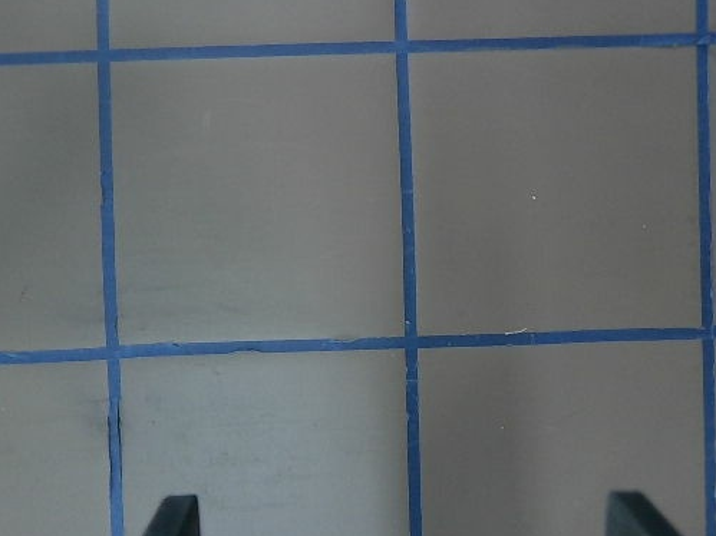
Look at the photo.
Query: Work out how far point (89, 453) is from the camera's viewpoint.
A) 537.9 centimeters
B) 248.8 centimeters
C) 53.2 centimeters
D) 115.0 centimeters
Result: C
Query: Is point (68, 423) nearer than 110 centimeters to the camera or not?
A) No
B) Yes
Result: B
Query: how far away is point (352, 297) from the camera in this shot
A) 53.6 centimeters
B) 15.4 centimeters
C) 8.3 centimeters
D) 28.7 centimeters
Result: A
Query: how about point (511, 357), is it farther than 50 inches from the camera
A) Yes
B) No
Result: B
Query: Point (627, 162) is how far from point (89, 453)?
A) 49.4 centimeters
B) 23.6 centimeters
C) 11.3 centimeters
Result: A
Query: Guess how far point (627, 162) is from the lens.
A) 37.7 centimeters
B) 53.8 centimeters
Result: B
